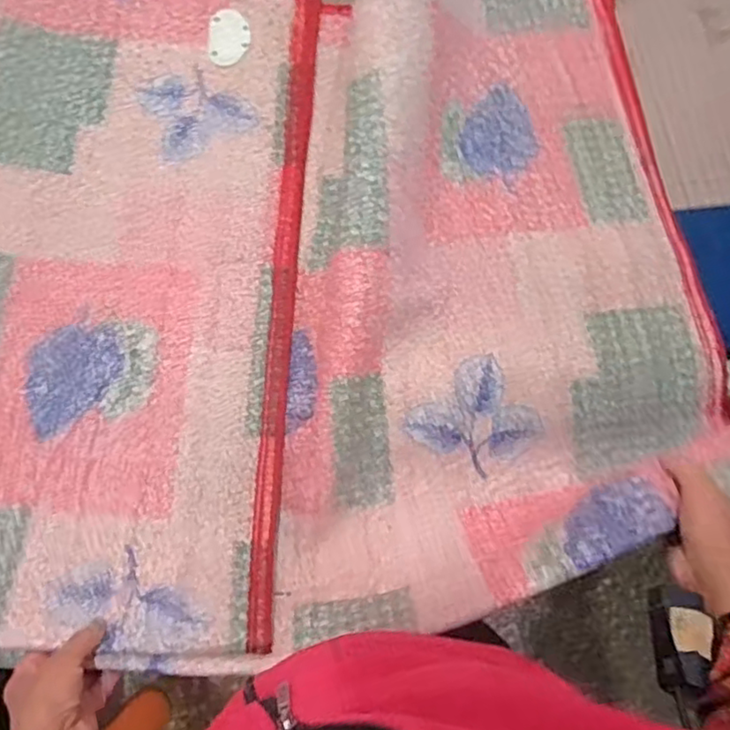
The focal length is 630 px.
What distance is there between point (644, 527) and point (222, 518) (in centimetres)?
39.6

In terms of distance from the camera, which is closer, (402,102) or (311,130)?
(402,102)

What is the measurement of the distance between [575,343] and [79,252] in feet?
1.920

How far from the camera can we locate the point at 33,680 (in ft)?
1.727

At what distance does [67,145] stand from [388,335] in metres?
0.467

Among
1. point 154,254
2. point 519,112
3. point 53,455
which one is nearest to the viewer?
point 53,455

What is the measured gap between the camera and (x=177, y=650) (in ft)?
1.876

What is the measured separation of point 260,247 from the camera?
737 mm

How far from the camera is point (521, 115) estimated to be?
828 millimetres

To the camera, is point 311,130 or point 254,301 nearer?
point 254,301

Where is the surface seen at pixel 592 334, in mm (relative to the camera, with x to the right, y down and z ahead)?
(249, -37, 750)

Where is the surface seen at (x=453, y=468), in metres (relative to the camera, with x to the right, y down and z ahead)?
(0.092, 0.114, 0.731)

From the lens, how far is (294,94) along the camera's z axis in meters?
0.792

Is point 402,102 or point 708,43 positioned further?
point 708,43

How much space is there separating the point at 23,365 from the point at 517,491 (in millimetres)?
573

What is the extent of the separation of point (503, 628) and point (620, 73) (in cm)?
105.4

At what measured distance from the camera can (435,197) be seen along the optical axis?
772 millimetres

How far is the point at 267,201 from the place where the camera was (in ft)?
2.473

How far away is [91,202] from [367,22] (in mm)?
392

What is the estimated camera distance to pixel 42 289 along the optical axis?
2.299ft

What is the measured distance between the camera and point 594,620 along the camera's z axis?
1383 mm

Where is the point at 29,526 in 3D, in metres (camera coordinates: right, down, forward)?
(-0.348, 0.165, 0.620)

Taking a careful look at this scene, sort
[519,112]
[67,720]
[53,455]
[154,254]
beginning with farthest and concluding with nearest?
[519,112] > [154,254] > [53,455] > [67,720]
